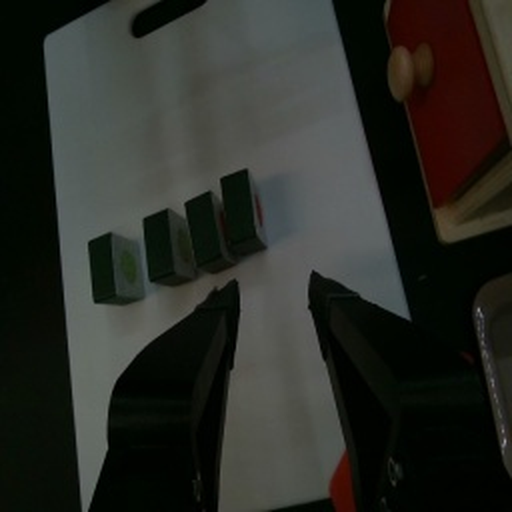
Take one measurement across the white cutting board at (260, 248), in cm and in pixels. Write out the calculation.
Real span ≈ 27.0 cm
Edge pixels: (62, 265), (389, 238)
Span in pixels = √((389 − 62)² + (265 − 238)²) = 328 px
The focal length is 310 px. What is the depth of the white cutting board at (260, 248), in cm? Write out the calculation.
Depth = focal length × real span ÷ span in pixels = 310 × 27.0 ÷ 328 = 25.5 cm
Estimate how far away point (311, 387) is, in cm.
21.6
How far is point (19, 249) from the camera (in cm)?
28.7
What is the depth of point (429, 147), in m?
0.198
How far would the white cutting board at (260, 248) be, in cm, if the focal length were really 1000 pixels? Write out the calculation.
Depth = focal length × real span ÷ span in pixels = 1000 × 27.0 ÷ 328 = 82.3 cm
